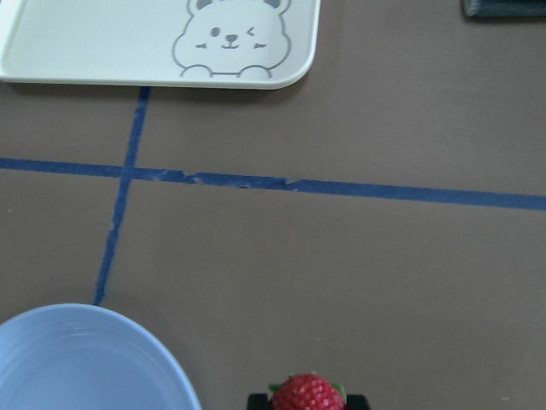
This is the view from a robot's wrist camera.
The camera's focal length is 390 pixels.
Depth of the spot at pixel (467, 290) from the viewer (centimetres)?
Around 25.4 centimetres.
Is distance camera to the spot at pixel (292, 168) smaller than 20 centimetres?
no
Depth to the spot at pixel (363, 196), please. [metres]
0.282 metres from the camera.
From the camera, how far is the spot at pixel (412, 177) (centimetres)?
About 27.9 centimetres from the camera.
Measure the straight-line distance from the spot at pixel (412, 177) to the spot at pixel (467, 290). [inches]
About 3.3 inches apart.
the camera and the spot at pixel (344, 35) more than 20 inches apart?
no
